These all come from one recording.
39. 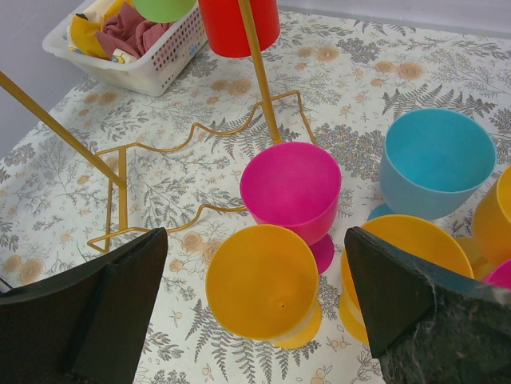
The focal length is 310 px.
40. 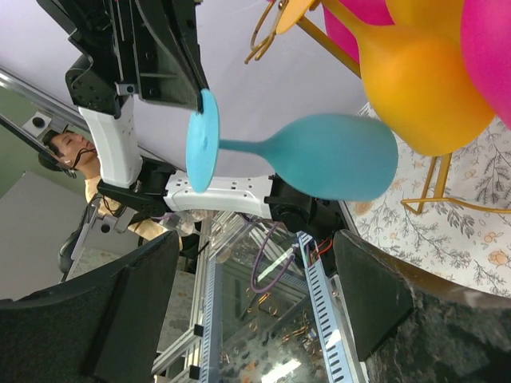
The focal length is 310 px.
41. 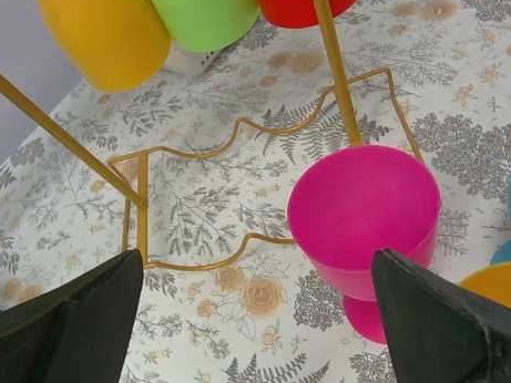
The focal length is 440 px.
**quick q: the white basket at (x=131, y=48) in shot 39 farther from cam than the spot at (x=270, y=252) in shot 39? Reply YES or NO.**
YES

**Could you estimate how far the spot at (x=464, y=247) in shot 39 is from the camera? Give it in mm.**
~361 mm

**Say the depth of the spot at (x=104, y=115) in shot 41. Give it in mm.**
~657 mm

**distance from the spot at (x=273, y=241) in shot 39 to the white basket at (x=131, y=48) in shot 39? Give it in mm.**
~452 mm

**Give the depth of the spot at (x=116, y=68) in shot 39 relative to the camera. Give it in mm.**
~503 mm

